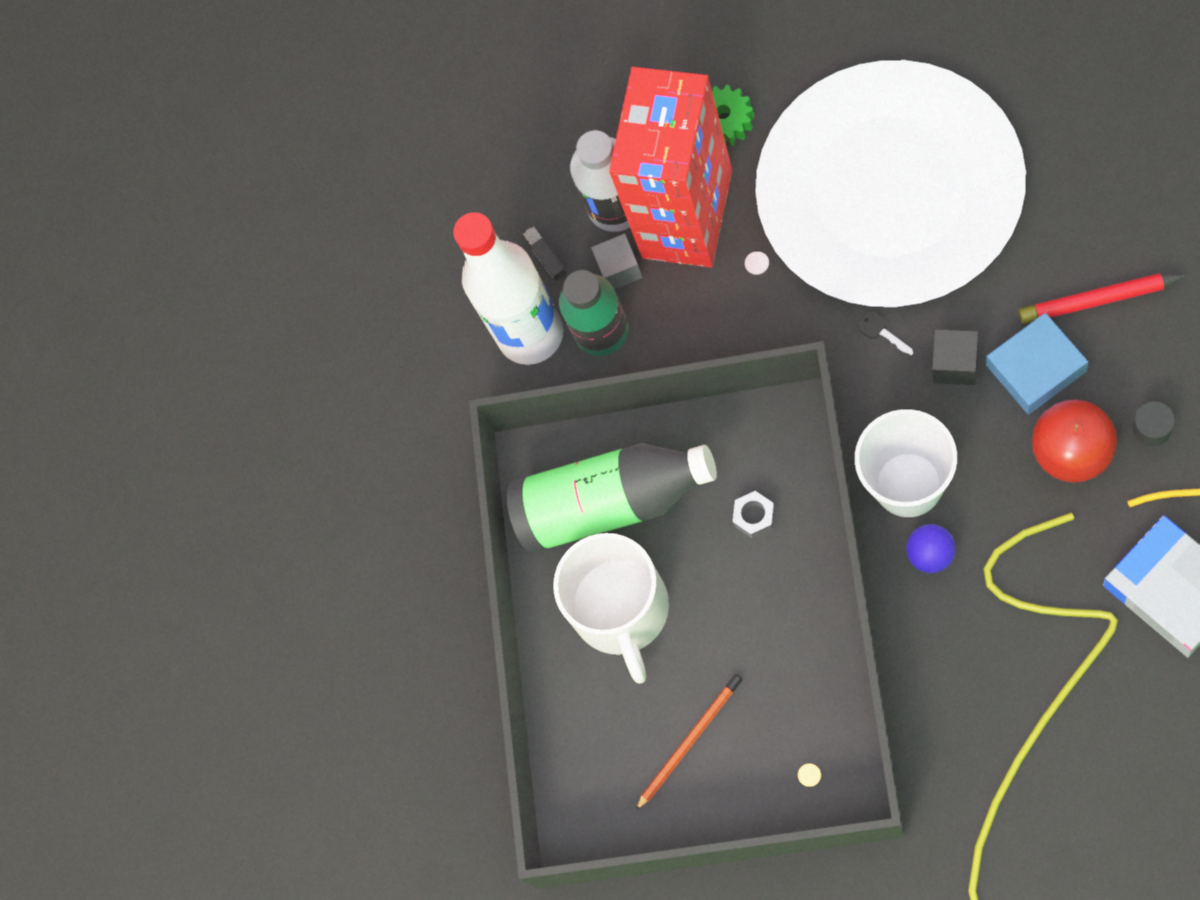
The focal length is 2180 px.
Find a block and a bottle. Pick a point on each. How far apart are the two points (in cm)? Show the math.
Block: pixel (955, 357), depth ≈ 181.5 cm
Bottle: pixel (507, 293), depth ≈ 177.2 cm
Gap in the image plane ≈ 37.4 cm
Depth gap = 181.5 − 177.2 = 4.3 cm
Straight-line distance = √(gap in the image plane² + depth gap²) = √(37.4² + 4.3²) = 37.6 cm
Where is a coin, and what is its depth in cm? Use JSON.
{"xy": [756, 263], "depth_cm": 190.5}
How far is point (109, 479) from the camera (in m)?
1.948
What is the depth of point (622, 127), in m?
1.760
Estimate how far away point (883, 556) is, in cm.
181.2
